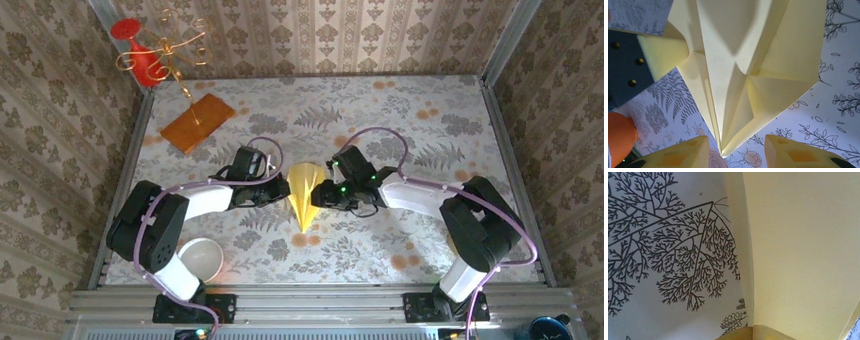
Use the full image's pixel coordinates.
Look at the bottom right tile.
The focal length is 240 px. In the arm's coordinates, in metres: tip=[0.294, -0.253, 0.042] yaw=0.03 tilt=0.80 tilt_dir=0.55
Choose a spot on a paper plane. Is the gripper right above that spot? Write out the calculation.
Paper plane: pixel (814, 227)
Where the gripper would land: (718, 320)
Offset right in the image ≈ 0.046 m
Offset up in the image ≈ 0.044 m
Image right, in the arm's axes = (cos(yaw), sin(yaw)) = (cos(0.03), sin(0.03)) = (1.000, 0.030)
Image up, in the arm's axes = (-sin(yaw), cos(yaw)) = (-0.030, 1.000)
Move = offset right × image right + offset up × image up = 0.046 × (1.000, 0.030) + 0.044 × (-0.030, 1.000) = (0.045, 0.045) m
Goal = tip + move = (0.294, -0.253) + (0.045, 0.045) = (0.339, -0.208) m
Length of the move = √(0.045² + 0.045²) = 0.064 m
Lined up (within 0.02 m)? 0.064 ≥ 0.02, so no
